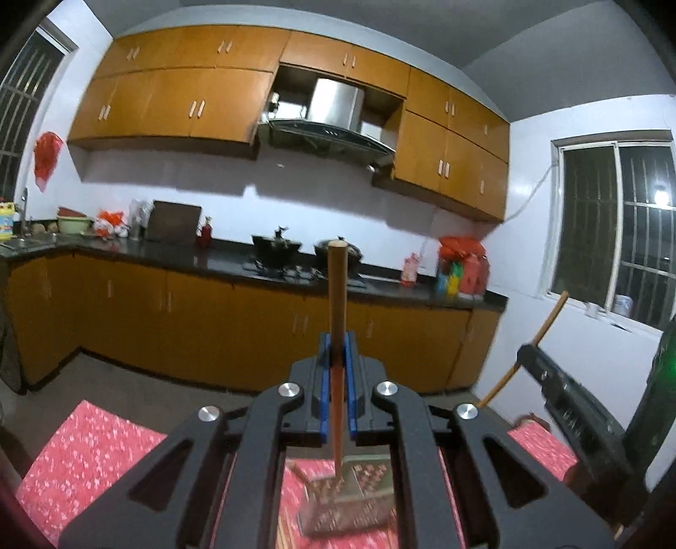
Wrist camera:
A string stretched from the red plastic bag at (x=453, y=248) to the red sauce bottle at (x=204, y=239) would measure 1912 millimeters.
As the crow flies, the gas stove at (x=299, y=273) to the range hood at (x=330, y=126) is 873 millimeters.
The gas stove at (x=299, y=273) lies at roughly 1483 millimeters from the camera.
